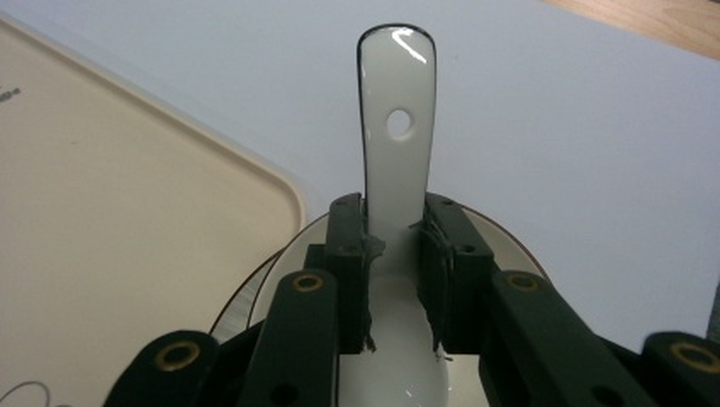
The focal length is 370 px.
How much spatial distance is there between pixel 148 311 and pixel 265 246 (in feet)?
0.237

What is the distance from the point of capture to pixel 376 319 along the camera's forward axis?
0.092 meters

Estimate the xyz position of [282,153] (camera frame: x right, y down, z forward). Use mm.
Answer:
(-51, -33, 246)

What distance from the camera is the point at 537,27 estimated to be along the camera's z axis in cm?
28.6

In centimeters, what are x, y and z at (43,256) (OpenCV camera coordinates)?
(-18.8, 3.2, 21.8)

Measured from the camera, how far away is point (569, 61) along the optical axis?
0.893ft

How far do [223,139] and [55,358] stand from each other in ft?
0.503

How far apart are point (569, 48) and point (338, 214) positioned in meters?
0.273

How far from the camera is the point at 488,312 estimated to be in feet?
0.238

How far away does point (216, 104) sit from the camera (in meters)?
0.263

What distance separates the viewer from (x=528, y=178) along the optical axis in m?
0.237

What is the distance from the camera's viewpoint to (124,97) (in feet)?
0.851

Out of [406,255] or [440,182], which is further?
[440,182]

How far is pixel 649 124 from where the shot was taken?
25.0cm

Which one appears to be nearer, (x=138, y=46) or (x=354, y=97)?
(x=354, y=97)

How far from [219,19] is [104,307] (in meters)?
0.229

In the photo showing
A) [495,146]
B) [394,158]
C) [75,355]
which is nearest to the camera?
[394,158]
